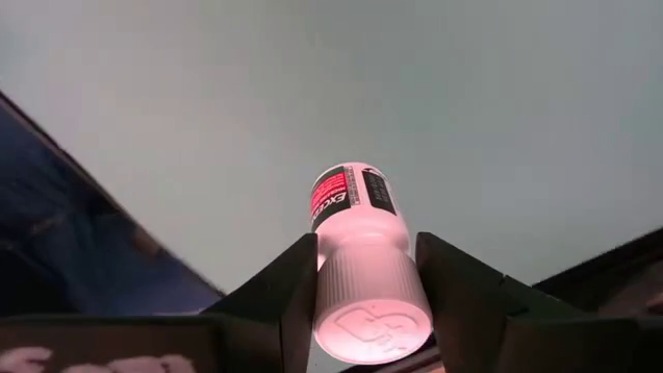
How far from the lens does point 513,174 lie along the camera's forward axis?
0.558 ft

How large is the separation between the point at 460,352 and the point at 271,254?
0.591 feet

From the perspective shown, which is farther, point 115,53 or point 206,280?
point 206,280

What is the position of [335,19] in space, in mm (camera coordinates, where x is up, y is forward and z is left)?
(81, 163, -2)

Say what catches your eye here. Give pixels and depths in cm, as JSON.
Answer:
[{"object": "white bottle", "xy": [361, 258], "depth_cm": 8.8}]

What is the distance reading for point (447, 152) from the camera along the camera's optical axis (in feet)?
0.572

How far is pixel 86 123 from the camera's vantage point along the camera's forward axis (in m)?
0.238

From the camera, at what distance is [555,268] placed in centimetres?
18.7

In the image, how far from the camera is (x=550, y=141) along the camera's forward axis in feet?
0.517

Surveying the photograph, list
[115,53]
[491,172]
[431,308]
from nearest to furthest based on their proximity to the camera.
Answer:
[431,308], [491,172], [115,53]

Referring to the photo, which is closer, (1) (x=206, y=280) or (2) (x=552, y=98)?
(2) (x=552, y=98)

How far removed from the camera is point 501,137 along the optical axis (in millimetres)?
164

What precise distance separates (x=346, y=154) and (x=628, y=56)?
13.0 centimetres

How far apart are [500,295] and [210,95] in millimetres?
188

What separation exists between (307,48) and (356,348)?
0.144 meters

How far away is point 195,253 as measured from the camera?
0.868 ft

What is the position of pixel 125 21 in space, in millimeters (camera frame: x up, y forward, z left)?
(97, 197, 122)

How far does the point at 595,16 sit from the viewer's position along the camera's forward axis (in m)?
0.134
